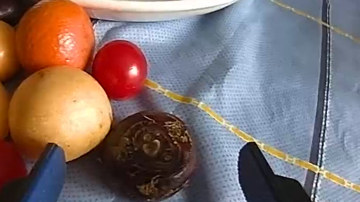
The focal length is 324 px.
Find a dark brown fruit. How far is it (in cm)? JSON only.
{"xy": [150, 156], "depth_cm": 13.3}
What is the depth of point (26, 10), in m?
0.21
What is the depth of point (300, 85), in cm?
20.4
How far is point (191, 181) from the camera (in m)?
0.15
